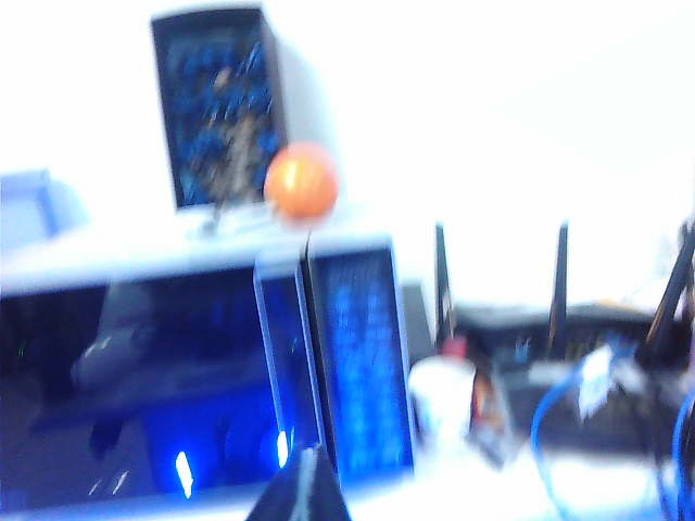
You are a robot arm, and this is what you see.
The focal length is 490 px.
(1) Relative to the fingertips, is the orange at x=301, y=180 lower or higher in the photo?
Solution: higher
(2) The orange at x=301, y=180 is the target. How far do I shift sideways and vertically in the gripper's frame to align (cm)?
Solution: left 5.1 / down 10.7
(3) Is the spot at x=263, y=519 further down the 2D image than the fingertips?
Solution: yes
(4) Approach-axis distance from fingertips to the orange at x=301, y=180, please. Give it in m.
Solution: 0.393
